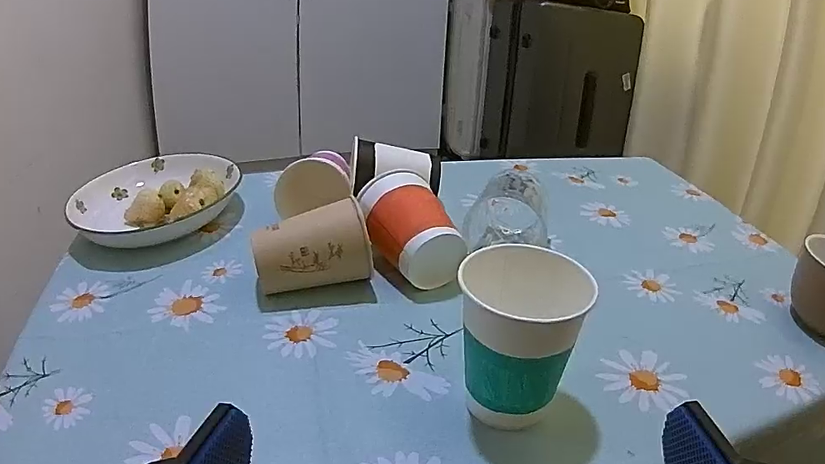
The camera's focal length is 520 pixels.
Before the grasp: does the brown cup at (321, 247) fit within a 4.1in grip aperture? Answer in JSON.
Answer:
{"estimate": true}
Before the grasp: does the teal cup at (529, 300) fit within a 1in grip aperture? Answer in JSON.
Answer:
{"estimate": false}
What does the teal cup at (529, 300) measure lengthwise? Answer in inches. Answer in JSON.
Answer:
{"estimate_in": 4.2}
